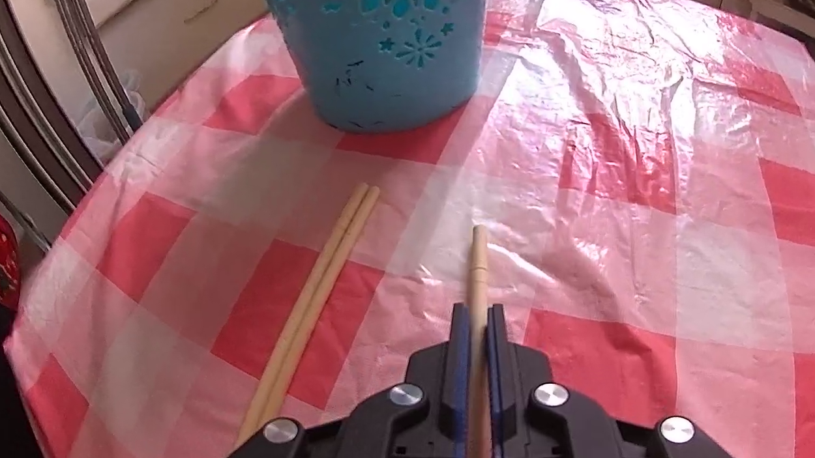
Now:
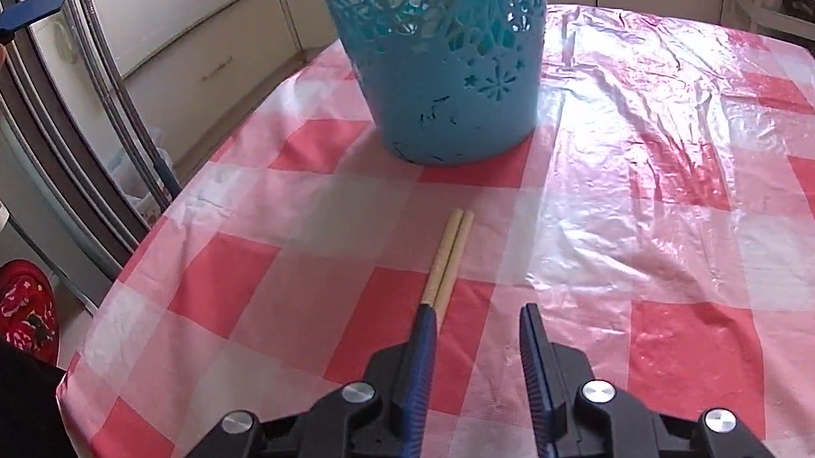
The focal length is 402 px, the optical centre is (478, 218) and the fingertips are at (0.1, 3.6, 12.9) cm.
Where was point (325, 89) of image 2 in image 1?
[274, 43]
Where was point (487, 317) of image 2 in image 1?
[368, 309]
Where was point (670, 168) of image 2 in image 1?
[613, 156]
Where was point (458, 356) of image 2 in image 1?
[332, 347]
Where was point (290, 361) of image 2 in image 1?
[186, 332]
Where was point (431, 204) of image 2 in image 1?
[341, 176]
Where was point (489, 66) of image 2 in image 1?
[408, 29]
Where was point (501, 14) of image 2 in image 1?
out of view
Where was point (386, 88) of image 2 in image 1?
[303, 50]
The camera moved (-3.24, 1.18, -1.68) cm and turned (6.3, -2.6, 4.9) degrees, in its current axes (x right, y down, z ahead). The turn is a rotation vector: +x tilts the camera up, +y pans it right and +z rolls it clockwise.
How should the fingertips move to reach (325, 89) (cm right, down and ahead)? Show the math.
In image 1: (274, 43)
Lens distortion: too large to triangulate
Depth by eye ≈ 29.8 cm
Right of the camera ≈ -12.5 cm
Down from the camera ≈ -10.5 cm
From the fingertips = (right, down, depth) - fingertips = (-12.5, -10.5, 29.8) - (0.1, 3.6, 12.9) = (-12.6, -14.1, 16.9) cm
If I closed now, would that point be between the fingertips? no
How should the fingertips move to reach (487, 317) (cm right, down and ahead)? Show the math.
In image 1: (368, 309)
Lens distortion: small
With the camera's turn undone = (368, 309) rotated by (-6.3, 2.6, -4.9) degrees = (394, 364)
Shift in x = 394 - 487 = -93 px
Pixels from centre = 394 - 478 = -84 px
Depth = (focal length × move right - pixels from centre × move ahead) / shift = (402 × (-3.24) - (-84) × (-1.68)) / (-93) = (-1302.48 - 141.12) / (-93) = -1443.6 / (-93) = 15.5 cm
Right of the camera = (x - centre x) × depth / focal length = (487 - 478) × 15.5 / 402 = 0.3 cm
Down from the camera = (y - centre y) × depth / focal length = (317 - 218) × 15.5 / 402 = 3.8 cm
From the fingertips = (right, down, depth) - fingertips = (0.3, 3.8, 15.5) - (0.1, 3.6, 12.9) = (0.2, 0.2, 2.6) cm
If I closed now, would that point be between the fingertips? no
